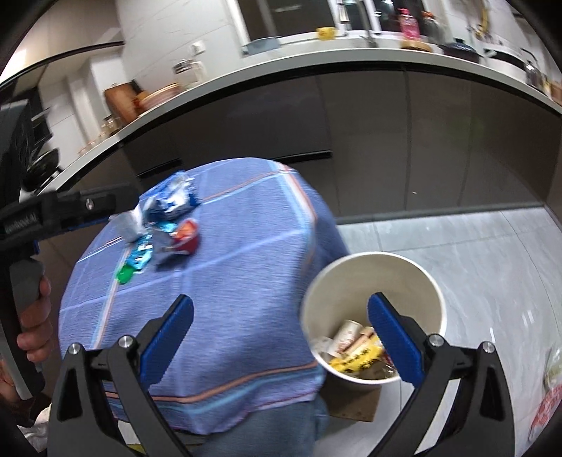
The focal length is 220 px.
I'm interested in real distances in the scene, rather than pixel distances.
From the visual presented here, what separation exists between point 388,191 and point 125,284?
1.00m

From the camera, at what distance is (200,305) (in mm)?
194

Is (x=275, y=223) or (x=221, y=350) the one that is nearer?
(x=221, y=350)

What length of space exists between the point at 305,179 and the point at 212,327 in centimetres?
82.5

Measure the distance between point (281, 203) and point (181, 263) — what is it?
6.09 inches

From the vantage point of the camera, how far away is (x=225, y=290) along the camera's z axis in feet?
0.66

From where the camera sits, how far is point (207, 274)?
227 millimetres

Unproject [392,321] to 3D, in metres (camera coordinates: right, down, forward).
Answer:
(0.049, 0.039, 0.081)

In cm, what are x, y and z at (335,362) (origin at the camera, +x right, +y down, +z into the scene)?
(9.9, 23.7, 33.9)

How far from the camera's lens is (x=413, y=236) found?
88.2 cm

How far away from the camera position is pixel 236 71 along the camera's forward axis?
0.61 metres

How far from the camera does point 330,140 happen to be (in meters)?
0.77

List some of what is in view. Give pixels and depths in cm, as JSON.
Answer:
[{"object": "clothed worktop", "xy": [228, 299], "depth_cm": 19.3}, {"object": "trash bin", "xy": [372, 281], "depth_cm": 34.1}]

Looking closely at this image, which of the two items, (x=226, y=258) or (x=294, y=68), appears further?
(x=294, y=68)

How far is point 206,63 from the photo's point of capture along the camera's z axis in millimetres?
1020

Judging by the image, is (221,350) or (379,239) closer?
(221,350)

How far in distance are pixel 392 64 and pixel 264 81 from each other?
477mm

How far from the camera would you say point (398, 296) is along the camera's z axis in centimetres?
32.0
